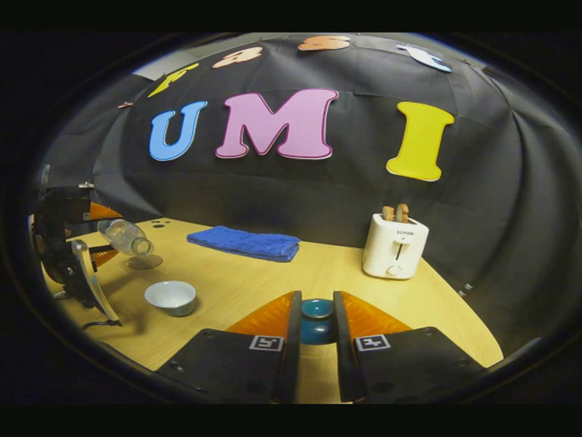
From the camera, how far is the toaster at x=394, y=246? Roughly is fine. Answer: 34 cm
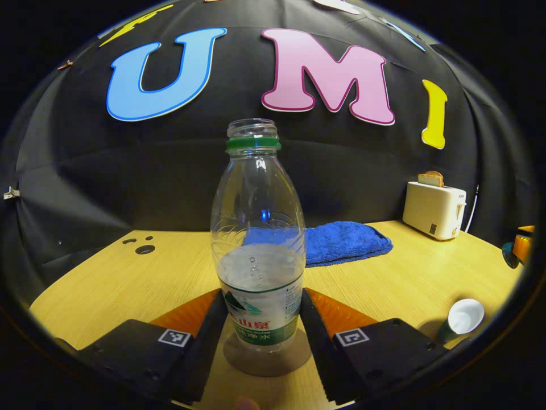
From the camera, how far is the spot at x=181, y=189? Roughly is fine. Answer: 38 cm
